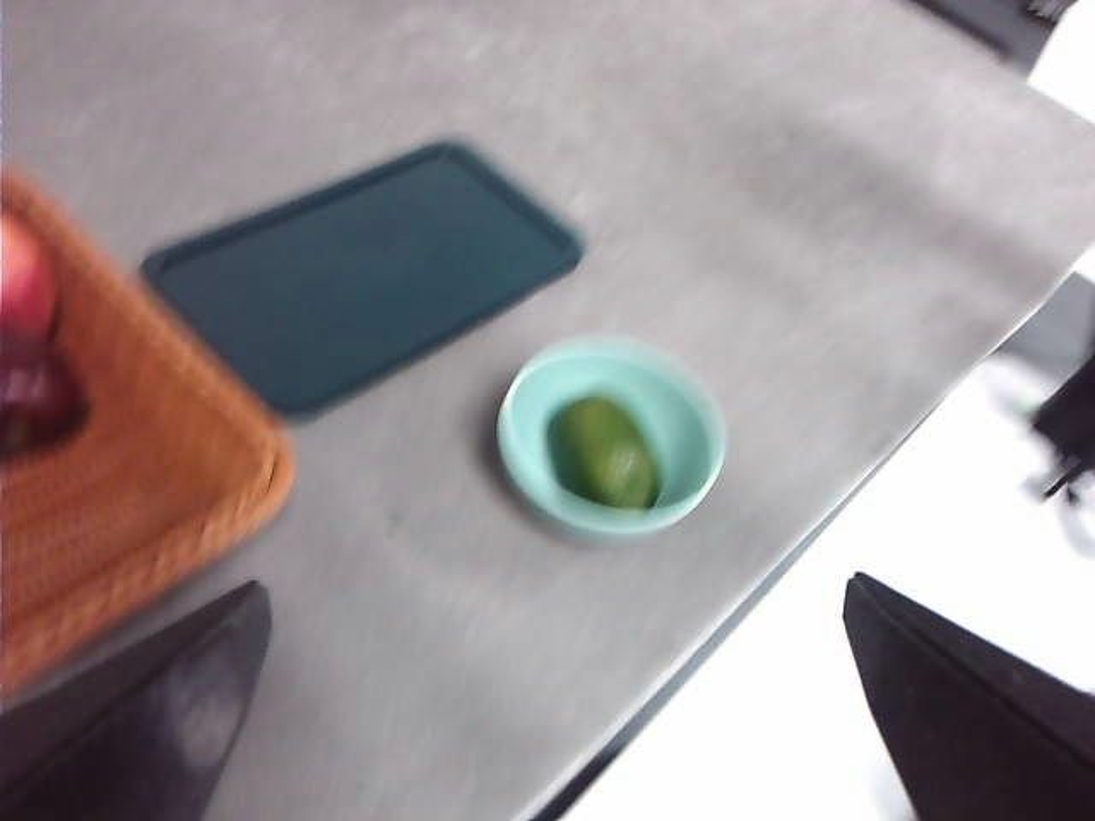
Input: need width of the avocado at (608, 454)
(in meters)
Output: Roughly 0.056 m.
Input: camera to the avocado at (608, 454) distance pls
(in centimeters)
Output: Roughly 43.2 cm.
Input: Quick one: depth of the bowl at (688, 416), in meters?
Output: Roughly 0.451 m.
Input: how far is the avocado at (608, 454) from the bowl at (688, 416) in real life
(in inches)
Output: Roughly 2.2 in.
